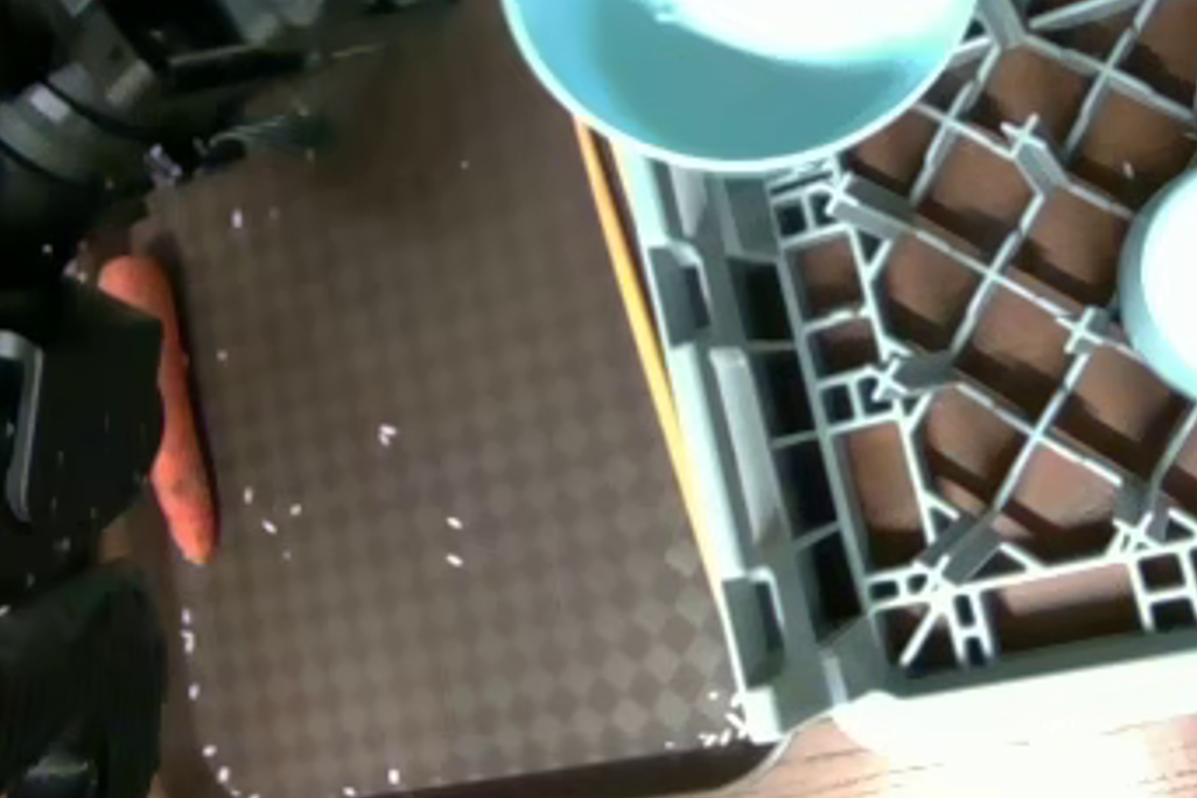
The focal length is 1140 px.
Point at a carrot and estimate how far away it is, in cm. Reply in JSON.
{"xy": [197, 523], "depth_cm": 48.0}
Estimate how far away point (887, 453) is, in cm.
39.3
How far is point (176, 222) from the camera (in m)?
0.514
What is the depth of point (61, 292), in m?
0.284
